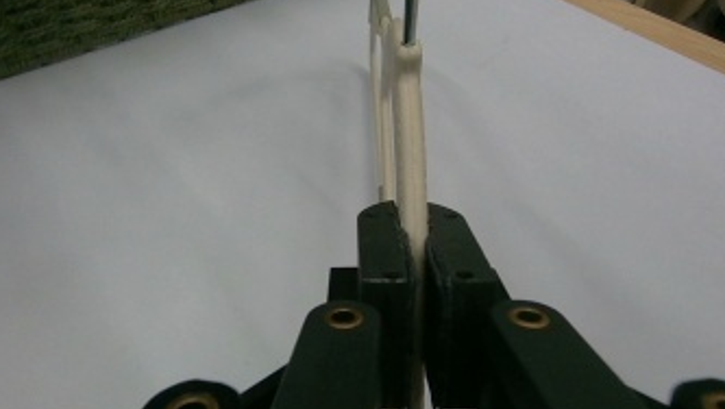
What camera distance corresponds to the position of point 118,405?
0.181 meters

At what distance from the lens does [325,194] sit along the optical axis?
0.842 ft

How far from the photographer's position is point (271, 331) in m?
0.203

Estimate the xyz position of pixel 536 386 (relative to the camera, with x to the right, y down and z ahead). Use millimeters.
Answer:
(21, 22, 57)

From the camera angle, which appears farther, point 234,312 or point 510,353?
point 234,312

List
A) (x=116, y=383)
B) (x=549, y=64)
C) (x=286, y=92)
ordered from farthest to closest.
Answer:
(x=549, y=64)
(x=286, y=92)
(x=116, y=383)

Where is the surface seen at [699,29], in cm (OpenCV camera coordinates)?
(115.7, -60.1, 161.4)

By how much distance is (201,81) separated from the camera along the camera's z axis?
323mm

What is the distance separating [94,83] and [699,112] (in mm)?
406

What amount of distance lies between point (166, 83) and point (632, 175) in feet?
0.984

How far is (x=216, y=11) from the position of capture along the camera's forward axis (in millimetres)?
386

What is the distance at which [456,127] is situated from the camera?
0.976 ft

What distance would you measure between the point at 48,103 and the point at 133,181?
0.102m

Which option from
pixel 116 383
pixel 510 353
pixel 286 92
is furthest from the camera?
pixel 286 92

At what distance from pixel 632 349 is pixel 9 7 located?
0.399 metres

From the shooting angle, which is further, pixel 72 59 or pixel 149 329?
pixel 72 59

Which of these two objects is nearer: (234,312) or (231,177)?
(234,312)

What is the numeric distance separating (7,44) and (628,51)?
1.442ft

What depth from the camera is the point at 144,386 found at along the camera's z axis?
0.186 m

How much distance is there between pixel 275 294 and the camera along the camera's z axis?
21.5cm

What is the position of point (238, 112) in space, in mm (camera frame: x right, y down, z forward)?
(-79, -59, 303)

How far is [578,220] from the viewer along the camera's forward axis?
24.9 centimetres
